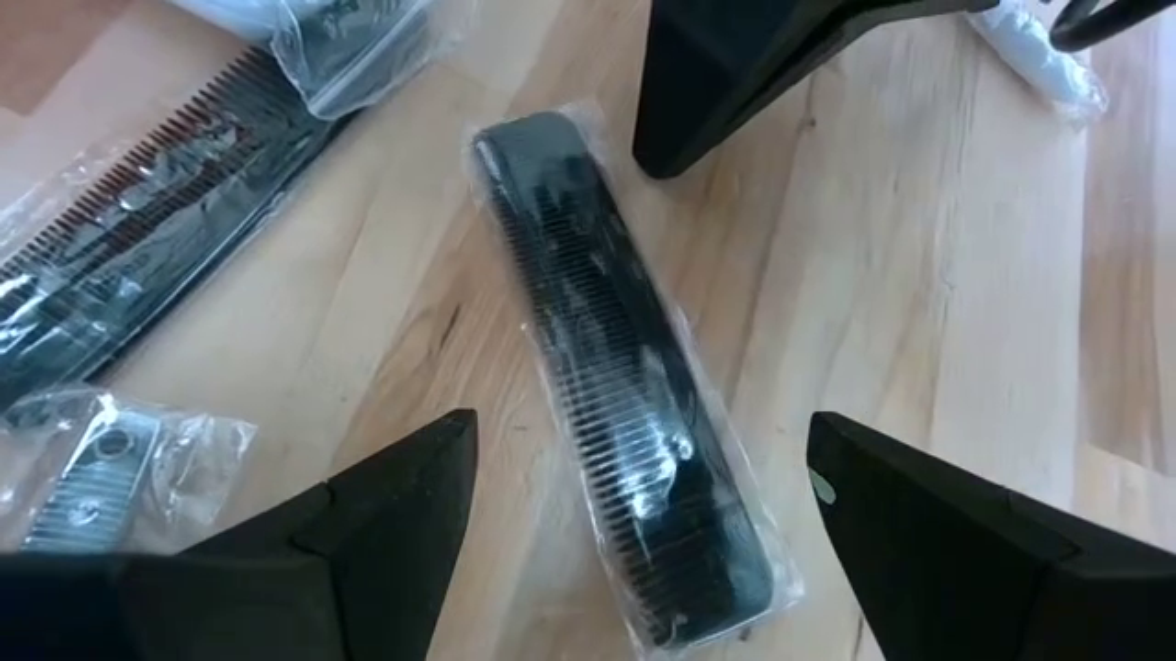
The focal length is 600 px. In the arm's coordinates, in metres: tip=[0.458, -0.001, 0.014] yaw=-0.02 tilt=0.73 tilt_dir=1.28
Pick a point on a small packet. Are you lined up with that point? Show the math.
Small packet: at (83, 467)
Going straight down, the gripper lands at: (610, 453)
Gap right in the image ≈ -0.100 m
Gap up in the image ≈ -0.007 m
Image right, in the arm's axes = (cos(yaw), sin(yaw)) = (cos(-0.02), sin(-0.02)) = (1.000, -0.020)
Image up, in the arm's axes = (-sin(yaw), cos(yaw)) = (0.020, 1.000)
Move = gap right × image right + gap up × image up = -0.100 × (1.000, -0.020) + (-0.007) × (0.020, 1.000) = (-0.100, -0.005) m
Goal = tip + move = (0.458, -0.001) + (-0.100, -0.005) = (0.358, -0.006) m
Length of the move = √((-0.100)² + (-0.005)²) = 0.100 m
Lined up (within 0.02 m)? 0.100 ≥ 0.02, so no
